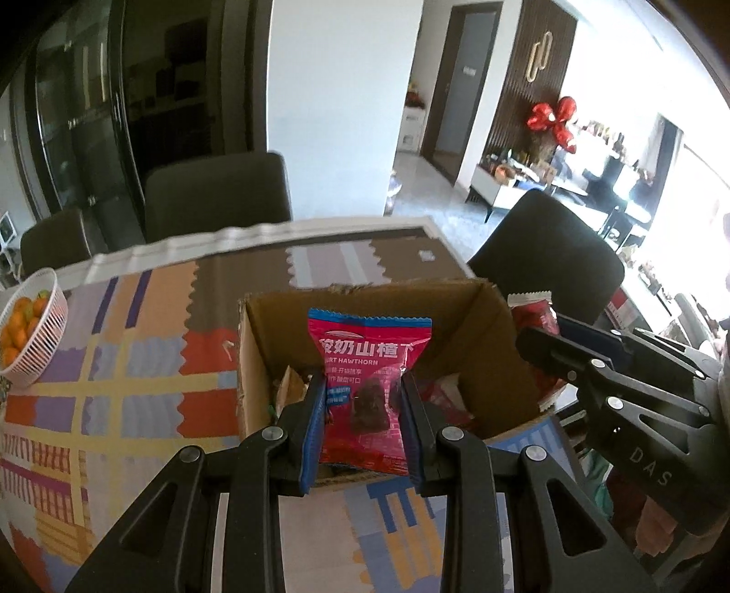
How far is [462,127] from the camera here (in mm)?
2483

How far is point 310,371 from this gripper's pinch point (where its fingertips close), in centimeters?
19.5

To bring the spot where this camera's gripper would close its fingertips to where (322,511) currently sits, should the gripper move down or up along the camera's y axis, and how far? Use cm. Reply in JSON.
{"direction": "down", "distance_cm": 17.2}

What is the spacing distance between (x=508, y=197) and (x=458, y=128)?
1.30m

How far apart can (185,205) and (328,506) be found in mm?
651

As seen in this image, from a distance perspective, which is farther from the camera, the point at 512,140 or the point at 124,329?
the point at 512,140

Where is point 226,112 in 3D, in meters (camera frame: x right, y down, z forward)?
(-0.648, -0.945, 0.976)

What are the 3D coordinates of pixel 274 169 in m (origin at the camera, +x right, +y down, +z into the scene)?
(-0.199, -0.324, 0.563)

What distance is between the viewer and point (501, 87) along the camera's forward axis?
150.1cm

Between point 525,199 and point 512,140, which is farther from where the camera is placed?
point 512,140

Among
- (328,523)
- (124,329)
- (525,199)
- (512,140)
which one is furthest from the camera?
(512,140)

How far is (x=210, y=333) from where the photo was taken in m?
0.35

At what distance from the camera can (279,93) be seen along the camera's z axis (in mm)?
839

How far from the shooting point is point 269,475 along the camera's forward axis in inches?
2.39

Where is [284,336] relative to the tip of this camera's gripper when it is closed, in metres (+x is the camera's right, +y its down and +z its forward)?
(-0.072, -0.010, 0.124)

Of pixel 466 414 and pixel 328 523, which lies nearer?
pixel 328 523

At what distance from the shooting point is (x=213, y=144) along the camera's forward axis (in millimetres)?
1141

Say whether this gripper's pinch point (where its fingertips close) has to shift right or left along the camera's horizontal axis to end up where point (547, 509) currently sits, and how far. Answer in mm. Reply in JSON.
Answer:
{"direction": "right", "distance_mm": 44}

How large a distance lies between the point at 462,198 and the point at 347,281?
7.905 feet

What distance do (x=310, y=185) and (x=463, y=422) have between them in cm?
122.8

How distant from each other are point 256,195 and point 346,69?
0.77 m

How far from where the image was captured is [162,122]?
1.88 metres

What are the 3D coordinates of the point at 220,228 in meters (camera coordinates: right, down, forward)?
(-0.330, -0.191, 0.575)

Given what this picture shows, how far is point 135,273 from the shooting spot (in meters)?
0.41

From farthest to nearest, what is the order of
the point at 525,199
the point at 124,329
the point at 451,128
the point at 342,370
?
1. the point at 451,128
2. the point at 525,199
3. the point at 124,329
4. the point at 342,370

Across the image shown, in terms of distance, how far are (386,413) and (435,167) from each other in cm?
335.9

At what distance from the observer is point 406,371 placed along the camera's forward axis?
0.12 m
